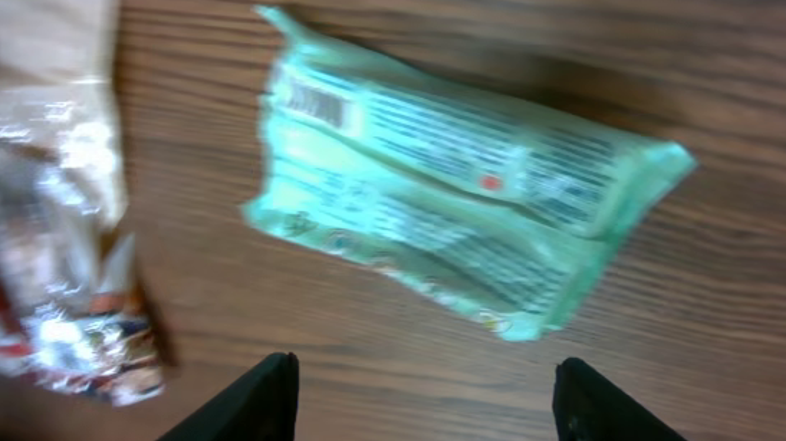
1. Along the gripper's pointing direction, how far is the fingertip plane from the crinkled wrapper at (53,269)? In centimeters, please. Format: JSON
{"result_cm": 10.5}
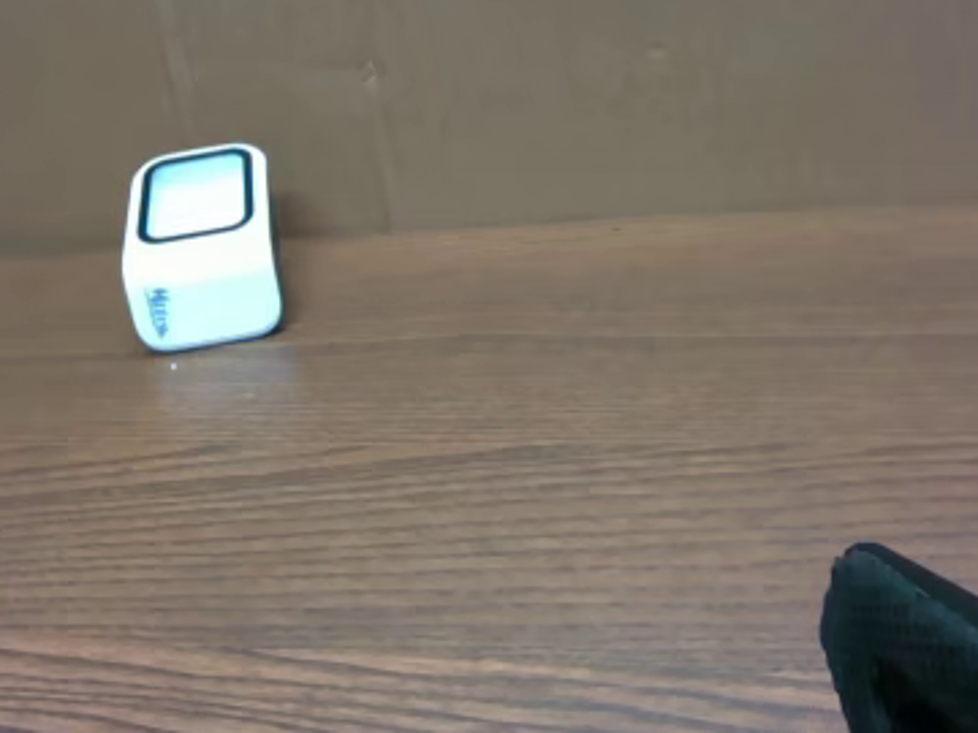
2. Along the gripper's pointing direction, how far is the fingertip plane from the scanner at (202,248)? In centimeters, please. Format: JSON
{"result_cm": 39.1}
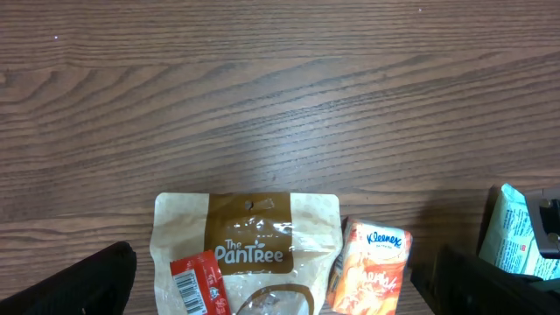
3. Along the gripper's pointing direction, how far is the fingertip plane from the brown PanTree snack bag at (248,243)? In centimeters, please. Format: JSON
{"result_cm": 10.1}
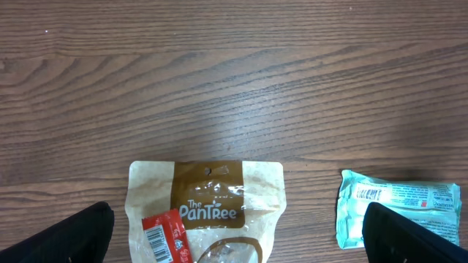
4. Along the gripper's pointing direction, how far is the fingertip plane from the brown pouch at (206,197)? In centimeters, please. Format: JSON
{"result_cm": 10.5}
